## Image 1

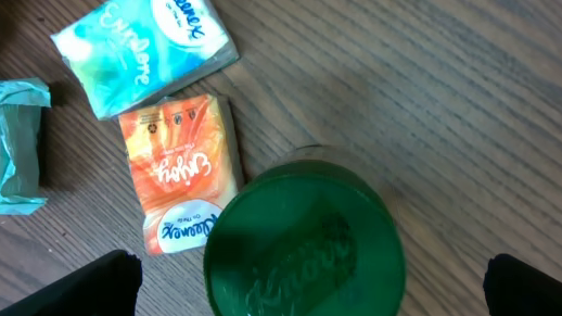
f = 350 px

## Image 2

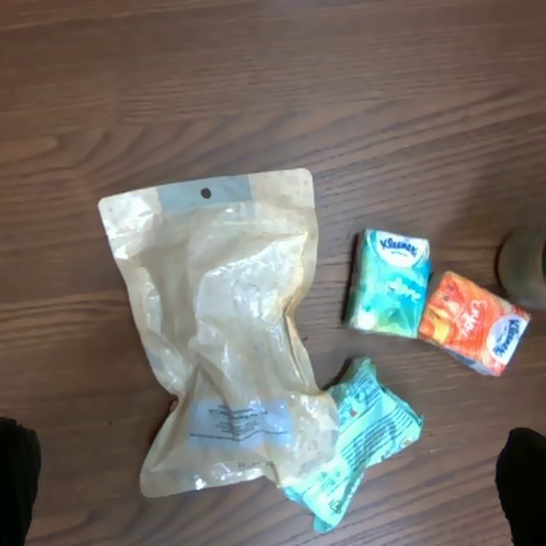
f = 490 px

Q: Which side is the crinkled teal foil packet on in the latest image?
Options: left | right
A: right
